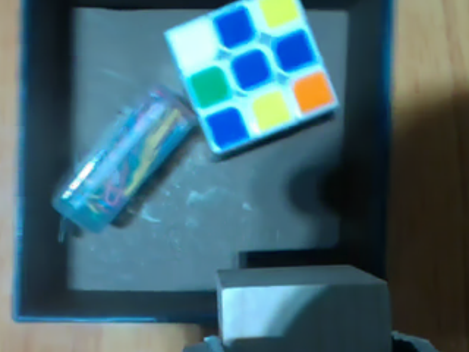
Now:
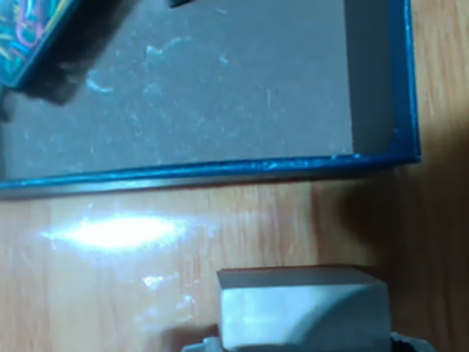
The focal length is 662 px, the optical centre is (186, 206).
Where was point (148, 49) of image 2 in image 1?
[192, 192]
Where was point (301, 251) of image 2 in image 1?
out of view
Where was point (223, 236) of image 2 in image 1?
hidden
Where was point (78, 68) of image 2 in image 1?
[136, 201]
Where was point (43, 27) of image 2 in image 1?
[124, 190]
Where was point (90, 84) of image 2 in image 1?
[144, 214]
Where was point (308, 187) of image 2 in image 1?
hidden
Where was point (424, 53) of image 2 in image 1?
[398, 213]
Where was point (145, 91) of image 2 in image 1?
[186, 224]
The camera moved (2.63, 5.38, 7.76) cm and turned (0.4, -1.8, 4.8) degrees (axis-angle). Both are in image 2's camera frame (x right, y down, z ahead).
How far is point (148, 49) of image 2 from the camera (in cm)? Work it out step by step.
Same point in image 1: (192, 192)
Lens distortion: small
Corrected for the turn = (192, 192) rotated by (-0.4, 1.8, -4.8) degrees = (212, 195)
Parallax in y = 195 - 49 = 146 px
Pixels from centre = 195 - 206 = -11 px
Depth = (focal length · move down - pixels from centre · move ahead) / parallax = (662 · 5.38 - (-11) · 7.76) / 146 = (3561.56 - (-85.36)) / 146 = 3646.92 / 146 = 25.0 cm
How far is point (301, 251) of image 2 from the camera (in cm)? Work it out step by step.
Same point in image 1: out of view, so can't triangulate
Depth ≈ 25.0 cm
